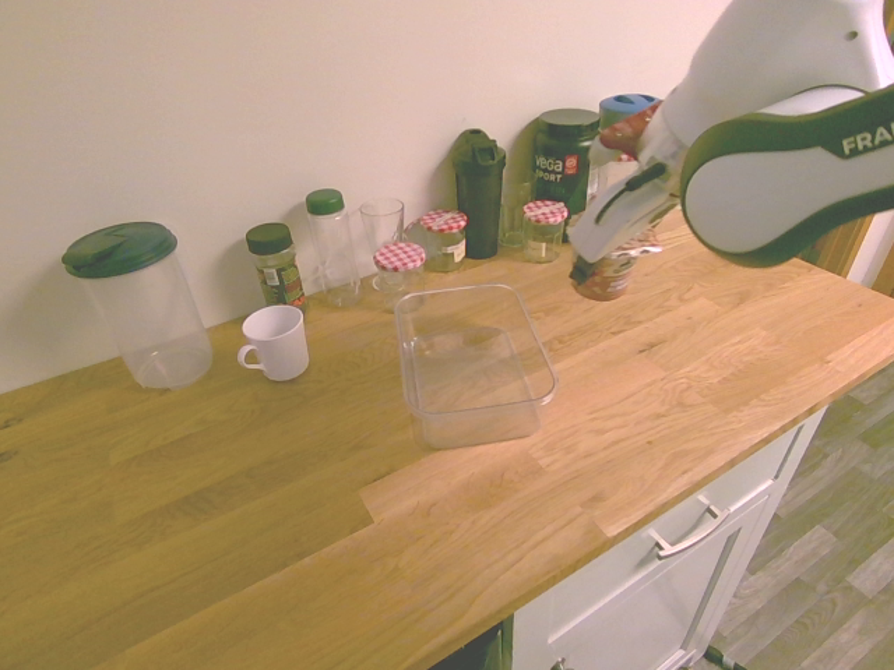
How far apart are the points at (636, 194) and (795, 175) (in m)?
0.175
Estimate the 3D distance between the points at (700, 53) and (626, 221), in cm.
13.9
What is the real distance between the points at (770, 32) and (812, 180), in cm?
12.7
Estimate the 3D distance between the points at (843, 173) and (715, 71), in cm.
14.9
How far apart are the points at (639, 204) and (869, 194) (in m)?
0.199
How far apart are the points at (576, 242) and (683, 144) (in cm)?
12.6
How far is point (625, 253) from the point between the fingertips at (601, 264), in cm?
3.6
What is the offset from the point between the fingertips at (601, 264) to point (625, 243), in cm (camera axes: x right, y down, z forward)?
2.9, -2.6, 0.1
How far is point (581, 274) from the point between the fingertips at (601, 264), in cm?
4.6
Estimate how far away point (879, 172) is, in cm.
29.9
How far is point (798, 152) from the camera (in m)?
0.323
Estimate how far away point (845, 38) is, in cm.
36.2
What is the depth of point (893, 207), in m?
0.304
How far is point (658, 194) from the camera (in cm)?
50.2
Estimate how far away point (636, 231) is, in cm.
55.4
